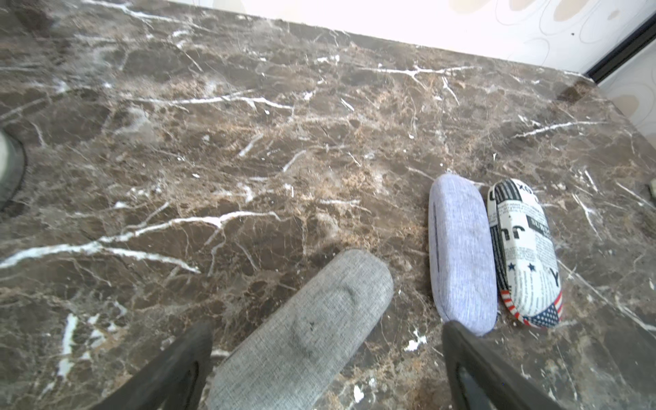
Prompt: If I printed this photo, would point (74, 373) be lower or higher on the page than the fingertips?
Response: Lower

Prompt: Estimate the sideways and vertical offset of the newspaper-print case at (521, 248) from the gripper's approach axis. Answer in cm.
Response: 20.2 cm to the right / 5.7 cm down

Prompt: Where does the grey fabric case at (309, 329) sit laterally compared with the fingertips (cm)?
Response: 1.2 cm to the left

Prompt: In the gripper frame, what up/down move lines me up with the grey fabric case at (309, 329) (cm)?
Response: 6.9 cm down

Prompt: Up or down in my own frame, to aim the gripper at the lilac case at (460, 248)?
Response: Down

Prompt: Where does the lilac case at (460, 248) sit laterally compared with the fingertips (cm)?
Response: 12.9 cm to the right

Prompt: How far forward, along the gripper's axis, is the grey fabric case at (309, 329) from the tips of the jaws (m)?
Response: 0.053 m

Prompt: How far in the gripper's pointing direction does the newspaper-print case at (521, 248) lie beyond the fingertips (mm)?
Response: 129 mm

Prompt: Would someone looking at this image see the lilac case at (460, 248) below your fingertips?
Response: No

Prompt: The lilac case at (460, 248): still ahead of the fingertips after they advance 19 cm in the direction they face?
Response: No

